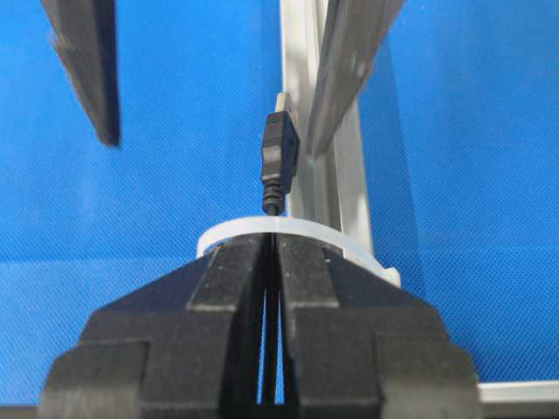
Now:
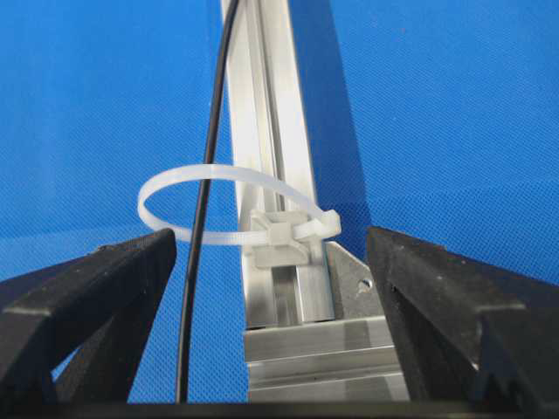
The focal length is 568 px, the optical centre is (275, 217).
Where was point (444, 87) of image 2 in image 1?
[503, 138]
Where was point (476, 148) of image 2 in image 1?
[536, 205]
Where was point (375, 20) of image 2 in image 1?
[434, 62]
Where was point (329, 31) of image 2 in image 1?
[386, 70]
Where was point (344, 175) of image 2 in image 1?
[396, 222]
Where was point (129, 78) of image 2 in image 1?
[178, 103]
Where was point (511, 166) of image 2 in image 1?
out of view
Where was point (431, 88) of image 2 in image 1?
[491, 138]
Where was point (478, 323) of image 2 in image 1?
on the gripper
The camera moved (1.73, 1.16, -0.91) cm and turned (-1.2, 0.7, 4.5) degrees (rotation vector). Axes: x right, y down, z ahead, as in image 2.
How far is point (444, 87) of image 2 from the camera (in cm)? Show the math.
Same point in image 1: (503, 138)
Lens distortion: small
Without the rotation = (503, 138) rotated by (1.2, -0.7, -4.5) degrees = (488, 109)
Parallax in x = 488 − 444 = 44 px
Pixels from centre = 488 − 275 = 213 px
Depth = (focal length × move right − pixels from centre × move ahead) / parallax = (568 × 1.73 − 213 × (-0.91)) / 44 = (982.64 − (-193.83)) / 44 = 1176.47 / 44 = 26.7 cm
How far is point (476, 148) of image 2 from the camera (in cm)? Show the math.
Same point in image 1: (536, 205)
Lens distortion: small
Without the rotation = (536, 205) rotated by (1.2, -0.7, -4.5) degrees = (526, 173)
Parallax in x = 526 − 476 = 50 px
Pixels from centre = 526 − 275 = 251 px
Depth = (focal length × move right − pixels from centre × move ahead) / parallax = (568 × 1.73 − 251 × (-0.91)) / 50 = (982.64 − (-228.41)) / 50 = 1211.05 / 50 = 24.2 cm
